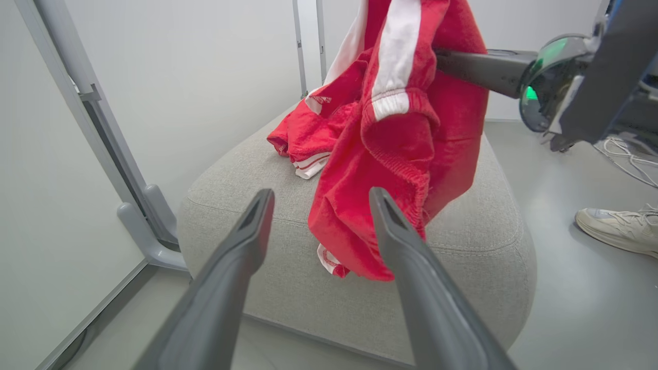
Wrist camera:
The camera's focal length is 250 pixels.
Which one is more in the foreground, the surface at (601, 270) or the hanging garment at (321, 198)? The hanging garment at (321, 198).
